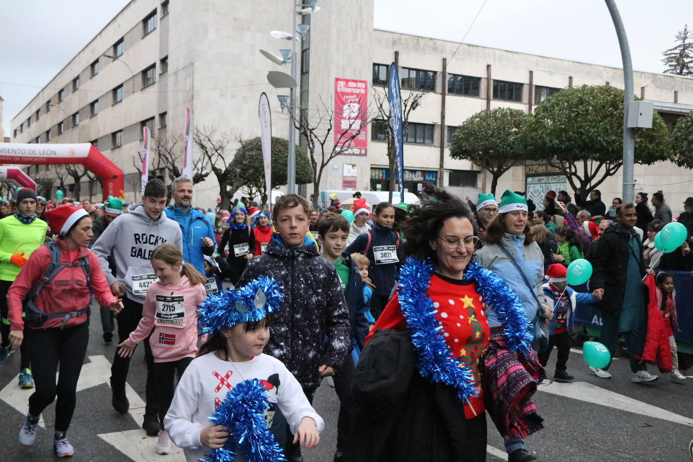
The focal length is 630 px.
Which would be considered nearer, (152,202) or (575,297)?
(152,202)

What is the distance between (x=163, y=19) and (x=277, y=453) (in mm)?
43436

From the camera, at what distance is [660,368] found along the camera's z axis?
7000 millimetres

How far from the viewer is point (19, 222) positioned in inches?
270

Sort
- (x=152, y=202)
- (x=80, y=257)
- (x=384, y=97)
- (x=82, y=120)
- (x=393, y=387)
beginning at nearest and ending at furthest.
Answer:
1. (x=393, y=387)
2. (x=80, y=257)
3. (x=152, y=202)
4. (x=384, y=97)
5. (x=82, y=120)

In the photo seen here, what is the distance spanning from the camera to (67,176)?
2461 inches

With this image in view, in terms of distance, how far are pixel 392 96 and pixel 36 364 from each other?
9.20 m

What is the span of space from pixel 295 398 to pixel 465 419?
2.39ft

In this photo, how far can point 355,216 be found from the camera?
9172mm

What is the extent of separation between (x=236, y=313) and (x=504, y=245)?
2602 millimetres

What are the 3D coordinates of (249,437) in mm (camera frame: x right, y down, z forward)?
(-365, 777, 2357)

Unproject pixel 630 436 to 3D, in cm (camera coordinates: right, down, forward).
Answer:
(234, 169, 516)

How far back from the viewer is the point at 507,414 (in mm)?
2574

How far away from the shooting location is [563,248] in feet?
33.2

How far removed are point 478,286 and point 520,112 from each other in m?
34.4

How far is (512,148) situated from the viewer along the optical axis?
110ft

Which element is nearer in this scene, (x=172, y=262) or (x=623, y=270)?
(x=172, y=262)

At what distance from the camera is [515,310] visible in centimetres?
282

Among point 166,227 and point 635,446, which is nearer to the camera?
point 635,446

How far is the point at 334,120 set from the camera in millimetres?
37156

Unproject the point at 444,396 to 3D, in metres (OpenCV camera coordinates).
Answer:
(0.40, 0.68, 2.57)

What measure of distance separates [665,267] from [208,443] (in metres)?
7.65

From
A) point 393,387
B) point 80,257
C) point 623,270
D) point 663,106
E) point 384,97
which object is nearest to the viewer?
point 393,387
